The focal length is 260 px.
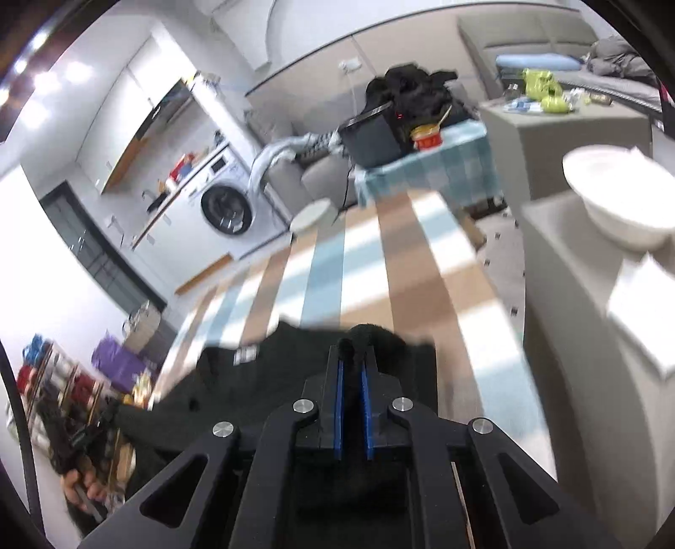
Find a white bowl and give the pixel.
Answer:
(620, 190)

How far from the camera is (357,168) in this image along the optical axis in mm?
990

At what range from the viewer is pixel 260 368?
283mm

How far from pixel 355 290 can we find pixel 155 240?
278.3 cm

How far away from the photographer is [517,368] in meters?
0.155

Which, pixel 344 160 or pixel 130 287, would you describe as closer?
pixel 344 160

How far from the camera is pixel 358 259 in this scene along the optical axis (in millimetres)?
366

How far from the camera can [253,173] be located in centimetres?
146.9

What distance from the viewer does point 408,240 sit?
338mm

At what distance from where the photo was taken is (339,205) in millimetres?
1567

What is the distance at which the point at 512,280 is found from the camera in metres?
0.671

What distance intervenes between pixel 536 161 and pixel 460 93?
3.689 ft

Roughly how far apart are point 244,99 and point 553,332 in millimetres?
2489

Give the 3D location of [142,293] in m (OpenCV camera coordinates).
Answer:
(-2.287, 0.036, 2.271)

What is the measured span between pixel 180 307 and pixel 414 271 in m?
2.792

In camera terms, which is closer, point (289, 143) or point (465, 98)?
point (465, 98)

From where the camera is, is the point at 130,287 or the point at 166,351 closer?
the point at 166,351

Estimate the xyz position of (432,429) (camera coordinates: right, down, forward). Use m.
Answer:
(0.026, 0.041, 0.065)

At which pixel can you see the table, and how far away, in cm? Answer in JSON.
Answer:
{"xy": [422, 270], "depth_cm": 28.3}

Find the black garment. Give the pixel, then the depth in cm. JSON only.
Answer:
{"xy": [270, 380], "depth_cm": 26.2}
